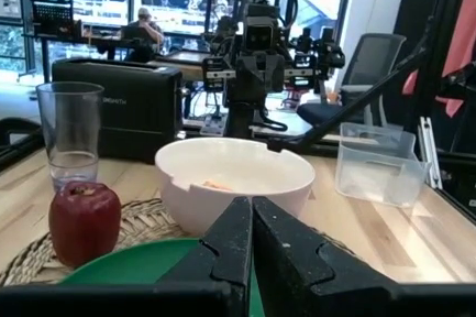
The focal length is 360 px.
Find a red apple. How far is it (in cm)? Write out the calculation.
Location: (86, 206)
Edge pixels: (50, 225), (119, 225)
Apparent span = 119 − 50 = 69 px
Actual span ≈ 6.2 cm
Distance from the camera = focal length × actual span ÷ apparent span = 360 × 6.2 ÷ 69 = 32.3 cm
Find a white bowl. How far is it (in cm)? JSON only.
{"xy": [230, 162], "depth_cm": 49.8}
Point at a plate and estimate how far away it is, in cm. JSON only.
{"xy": [137, 264], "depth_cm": 32.2}
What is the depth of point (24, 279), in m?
0.33
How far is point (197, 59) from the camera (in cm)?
238.4
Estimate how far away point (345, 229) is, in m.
0.49
